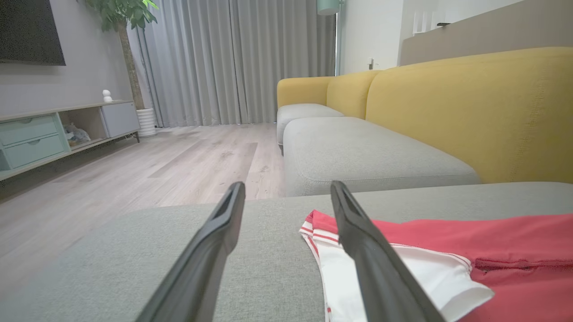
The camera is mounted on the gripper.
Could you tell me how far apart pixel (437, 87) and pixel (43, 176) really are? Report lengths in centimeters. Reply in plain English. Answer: The distance is about 263cm.
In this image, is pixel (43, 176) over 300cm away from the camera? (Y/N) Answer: N
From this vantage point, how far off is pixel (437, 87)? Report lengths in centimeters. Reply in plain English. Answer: Its depth is about 85cm.
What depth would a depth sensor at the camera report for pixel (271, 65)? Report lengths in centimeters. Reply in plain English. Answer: Looks like 327cm.
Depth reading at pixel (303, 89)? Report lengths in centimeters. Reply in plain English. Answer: That's 264cm.
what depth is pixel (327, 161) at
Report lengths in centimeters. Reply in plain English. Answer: Roughly 67cm.
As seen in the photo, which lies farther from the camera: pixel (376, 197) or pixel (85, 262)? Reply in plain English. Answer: Pixel (376, 197), it's more distant.
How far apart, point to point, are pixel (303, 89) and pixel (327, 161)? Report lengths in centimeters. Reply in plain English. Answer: approx 219cm
